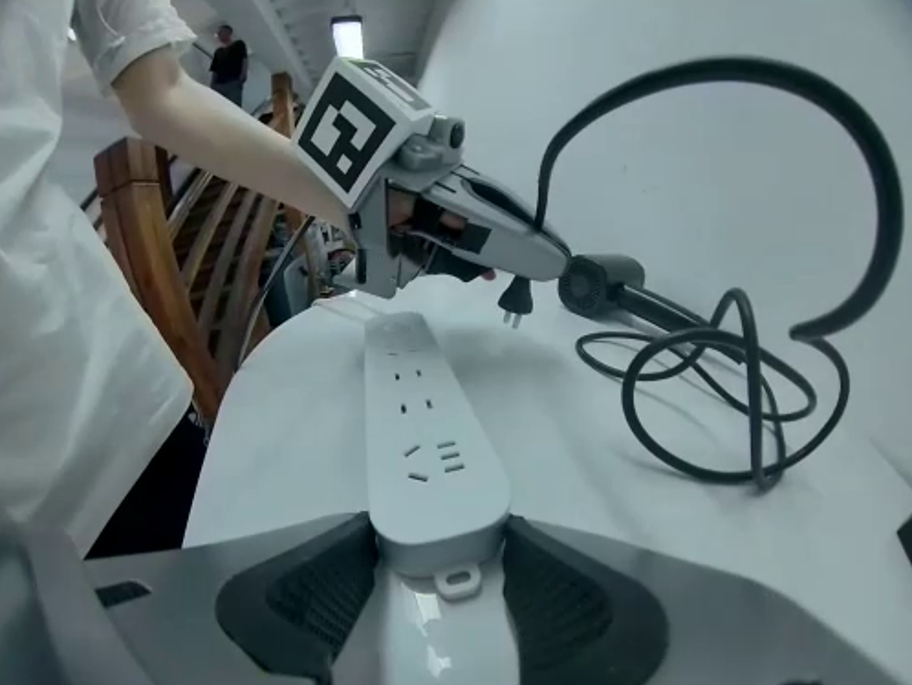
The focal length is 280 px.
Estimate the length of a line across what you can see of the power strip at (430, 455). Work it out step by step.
Real size ≈ 4.9 cm
Opposite edges: (366, 458), (494, 453)
Apparent size = √((494 - 366)² + (458 - 453)²) = 128 px
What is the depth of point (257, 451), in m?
0.150
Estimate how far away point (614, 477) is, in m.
0.128
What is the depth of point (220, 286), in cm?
117.2
